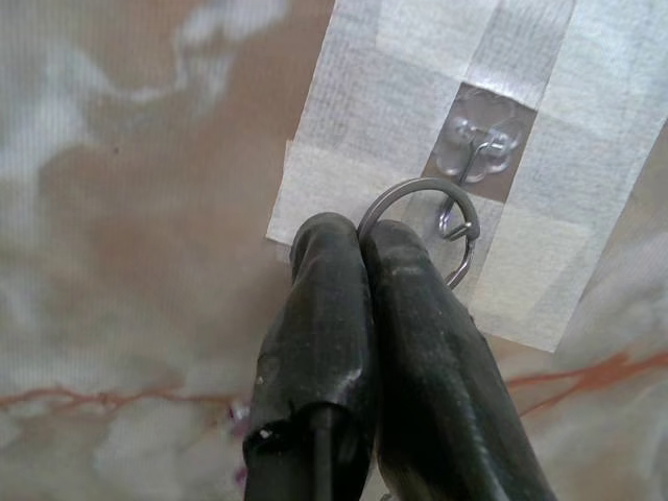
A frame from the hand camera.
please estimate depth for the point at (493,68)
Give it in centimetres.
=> Somewhere near 9.9 centimetres.
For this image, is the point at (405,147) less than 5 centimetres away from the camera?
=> No.
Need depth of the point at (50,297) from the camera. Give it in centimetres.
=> 12.3 centimetres or so.
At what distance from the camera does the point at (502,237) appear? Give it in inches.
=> It's about 4.7 inches away.
